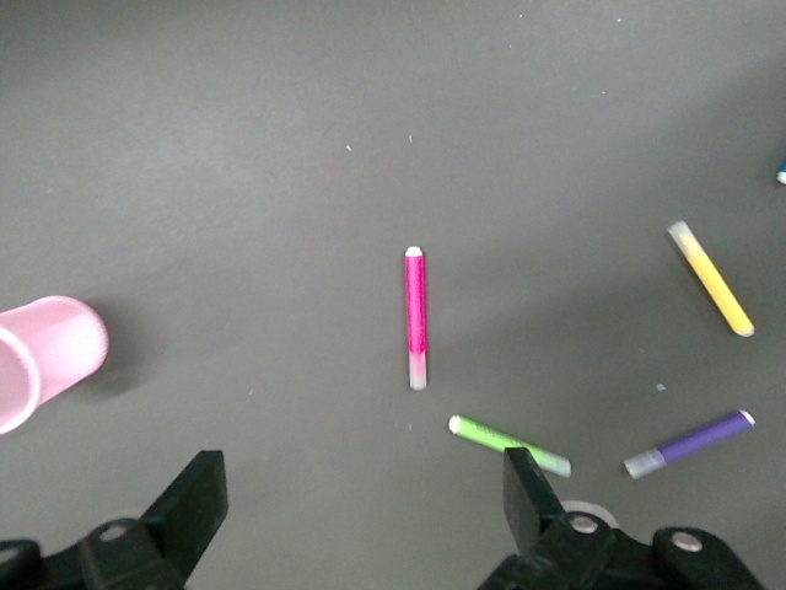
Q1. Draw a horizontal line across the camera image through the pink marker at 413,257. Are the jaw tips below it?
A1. Yes.

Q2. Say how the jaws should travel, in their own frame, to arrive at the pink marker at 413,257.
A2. The gripper should go 0.025 m right, 0.077 m up and 0.274 m forward.

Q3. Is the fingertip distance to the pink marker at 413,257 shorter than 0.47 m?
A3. yes

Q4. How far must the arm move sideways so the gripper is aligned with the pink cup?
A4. 0.267 m left, more or less.

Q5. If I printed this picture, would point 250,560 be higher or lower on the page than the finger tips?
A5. Point 250,560 is lower in the picture.

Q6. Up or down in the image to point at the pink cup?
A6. I'd say up.

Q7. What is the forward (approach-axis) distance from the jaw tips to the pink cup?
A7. Approx. 0.218 m.

